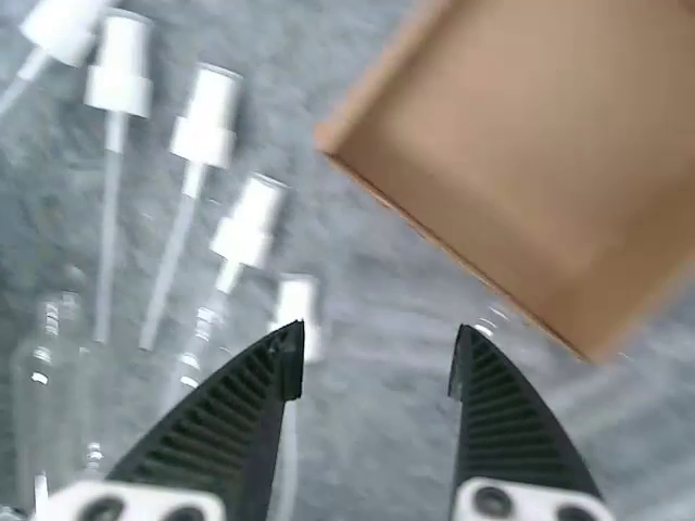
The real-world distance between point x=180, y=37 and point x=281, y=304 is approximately 0.130 m.
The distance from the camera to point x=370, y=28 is 0.215 m.
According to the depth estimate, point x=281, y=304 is 0.246 m from the camera.
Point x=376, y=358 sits 0.253 m from the camera.
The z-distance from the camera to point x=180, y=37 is 0.215 m.
